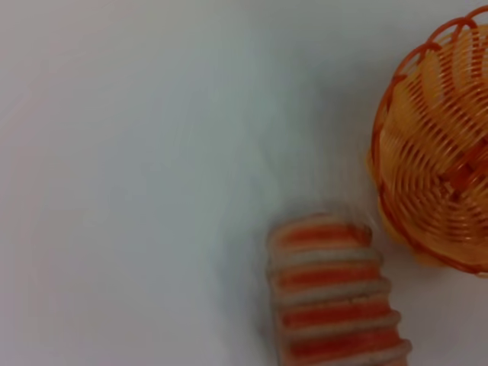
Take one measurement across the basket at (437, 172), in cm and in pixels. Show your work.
True size ≈ 11.9 cm
Opposite edges: (427, 40), (427, 264)
Size in the image = 264 - 40 = 224 px
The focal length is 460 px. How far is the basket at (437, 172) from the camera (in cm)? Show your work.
Depth = focal length × true size / size in the image = 460 × 11.9 / 224 = 24.4 cm
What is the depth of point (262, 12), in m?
0.307
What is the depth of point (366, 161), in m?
0.277
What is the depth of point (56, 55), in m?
0.274
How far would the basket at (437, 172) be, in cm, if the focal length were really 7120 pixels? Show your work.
Depth = focal length × true size / size in the image = 7120 × 11.9 / 224 = 378.2 cm
